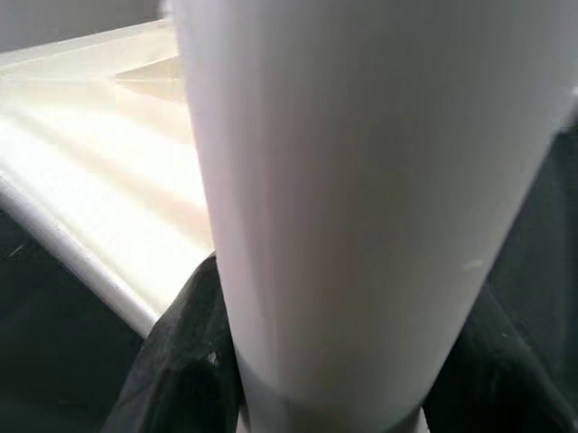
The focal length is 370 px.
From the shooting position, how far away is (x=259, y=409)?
0.063 metres

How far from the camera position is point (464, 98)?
0.044 metres

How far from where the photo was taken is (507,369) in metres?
0.054

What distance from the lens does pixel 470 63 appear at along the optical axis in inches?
1.65

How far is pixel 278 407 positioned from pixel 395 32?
5.7 cm

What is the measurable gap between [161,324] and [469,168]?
5.3 cm

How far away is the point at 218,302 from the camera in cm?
6.3

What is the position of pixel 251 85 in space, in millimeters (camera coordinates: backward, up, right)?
(-46, 16, -5)

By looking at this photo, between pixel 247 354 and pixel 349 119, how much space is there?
4.0 cm

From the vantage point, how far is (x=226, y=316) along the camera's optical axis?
0.200 ft

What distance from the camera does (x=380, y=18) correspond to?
0.039 metres

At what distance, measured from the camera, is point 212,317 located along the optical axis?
0.197ft

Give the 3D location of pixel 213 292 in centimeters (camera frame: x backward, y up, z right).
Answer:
(-6.4, -1.4, -1.3)
